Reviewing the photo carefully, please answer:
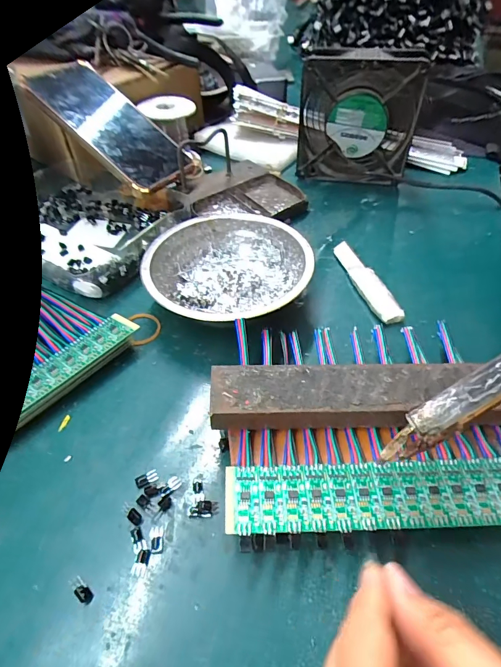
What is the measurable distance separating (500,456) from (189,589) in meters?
0.175

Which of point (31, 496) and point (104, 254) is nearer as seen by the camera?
point (31, 496)

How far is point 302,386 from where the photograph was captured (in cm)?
21.3

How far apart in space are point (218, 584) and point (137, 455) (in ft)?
0.273

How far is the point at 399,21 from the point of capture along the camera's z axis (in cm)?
68.0

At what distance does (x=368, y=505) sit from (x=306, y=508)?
0.103 feet

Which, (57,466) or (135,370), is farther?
(135,370)

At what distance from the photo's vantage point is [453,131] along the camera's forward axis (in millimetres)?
498

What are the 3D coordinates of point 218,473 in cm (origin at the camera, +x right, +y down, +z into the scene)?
(-1.8, 8.1, 22.2)

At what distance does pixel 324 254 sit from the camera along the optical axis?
35.7 cm

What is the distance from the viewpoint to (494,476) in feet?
0.663

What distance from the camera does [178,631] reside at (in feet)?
0.568

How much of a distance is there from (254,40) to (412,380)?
2.591ft

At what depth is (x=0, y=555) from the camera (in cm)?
19.6

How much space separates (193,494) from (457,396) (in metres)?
0.144

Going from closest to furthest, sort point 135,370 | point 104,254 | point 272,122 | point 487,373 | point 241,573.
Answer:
point 487,373, point 241,573, point 135,370, point 104,254, point 272,122

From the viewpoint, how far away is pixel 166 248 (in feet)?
1.053

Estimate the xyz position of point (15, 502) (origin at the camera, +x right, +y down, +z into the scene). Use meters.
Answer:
(-0.130, 0.093, 0.212)

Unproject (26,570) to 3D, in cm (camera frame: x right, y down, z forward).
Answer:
(-11.1, 11.7, 19.1)

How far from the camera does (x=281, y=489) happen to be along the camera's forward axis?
7.77 inches

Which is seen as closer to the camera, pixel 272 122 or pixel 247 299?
pixel 247 299

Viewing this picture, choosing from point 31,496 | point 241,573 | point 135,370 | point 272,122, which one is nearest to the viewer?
point 241,573

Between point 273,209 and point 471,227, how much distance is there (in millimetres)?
196
